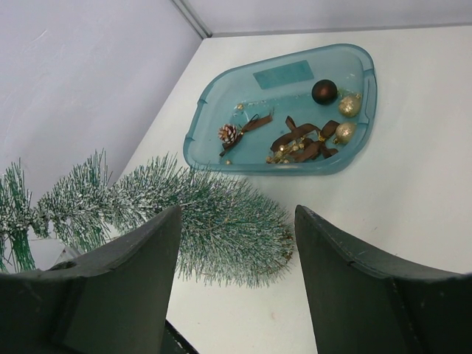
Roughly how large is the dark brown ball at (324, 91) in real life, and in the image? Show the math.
True size ≈ 4.6 cm
Edges: (324, 80), (324, 105)
Size in the image = 105 - 80 = 25 px
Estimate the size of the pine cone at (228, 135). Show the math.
True size ≈ 4.2 cm
Edges: (228, 124), (228, 143)
Size in the image = 143 - 124 = 19 px
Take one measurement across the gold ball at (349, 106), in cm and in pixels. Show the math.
True size ≈ 4.0 cm
Edges: (349, 94), (349, 116)
Size in the image = 116 - 94 = 22 px
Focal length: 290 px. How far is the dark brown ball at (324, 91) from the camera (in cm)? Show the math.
Depth = focal length * true size / size in the image = 290 * 4.6 / 25 = 53.4 cm
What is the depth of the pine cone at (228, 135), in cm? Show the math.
Depth = focal length * true size / size in the image = 290 * 4.2 / 19 = 64.1 cm
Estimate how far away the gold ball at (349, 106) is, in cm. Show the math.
Depth = focal length * true size / size in the image = 290 * 4.0 / 22 = 52.7 cm
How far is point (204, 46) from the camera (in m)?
0.91
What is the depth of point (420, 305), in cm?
5.0
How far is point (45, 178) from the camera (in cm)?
75.4
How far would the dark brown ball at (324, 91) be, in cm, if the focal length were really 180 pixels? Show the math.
Depth = focal length * true size / size in the image = 180 * 4.6 / 25 = 33.1 cm
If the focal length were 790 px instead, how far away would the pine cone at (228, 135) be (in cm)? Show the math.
Depth = focal length * true size / size in the image = 790 * 4.2 / 19 = 174.6 cm
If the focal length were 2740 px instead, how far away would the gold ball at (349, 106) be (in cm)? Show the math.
Depth = focal length * true size / size in the image = 2740 * 4.0 / 22 = 498.2 cm
